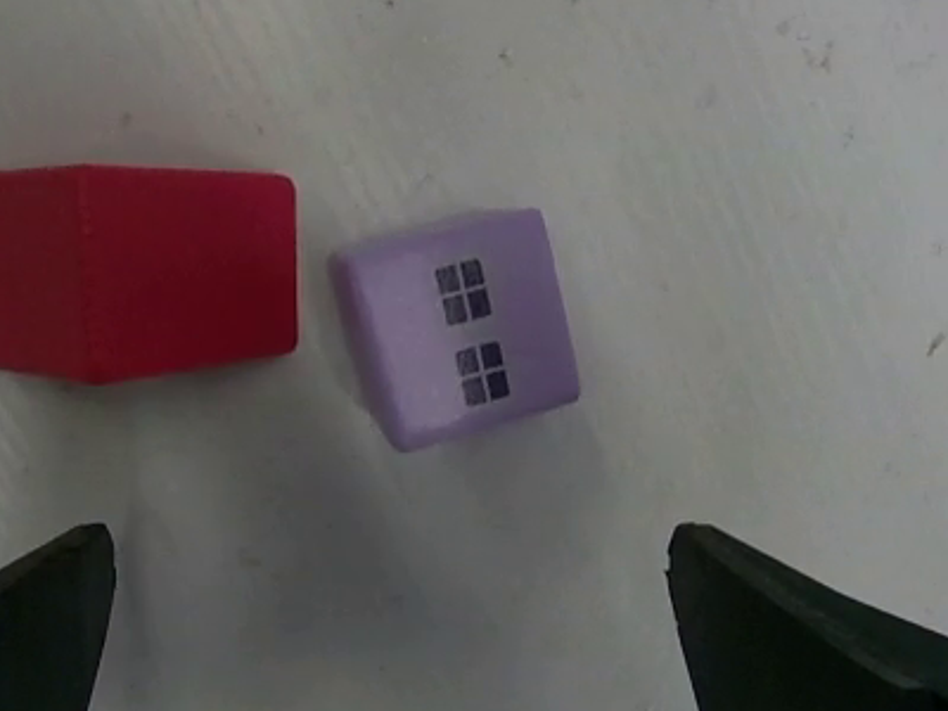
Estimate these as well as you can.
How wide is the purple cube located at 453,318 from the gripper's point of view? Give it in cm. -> Best guess: 3.1 centimetres.
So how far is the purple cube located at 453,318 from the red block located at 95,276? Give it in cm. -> 5.0 centimetres or so.
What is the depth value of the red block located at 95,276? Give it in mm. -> 125 millimetres.
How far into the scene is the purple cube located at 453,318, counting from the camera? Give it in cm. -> The purple cube located at 453,318 sits about 13.5 centimetres away.
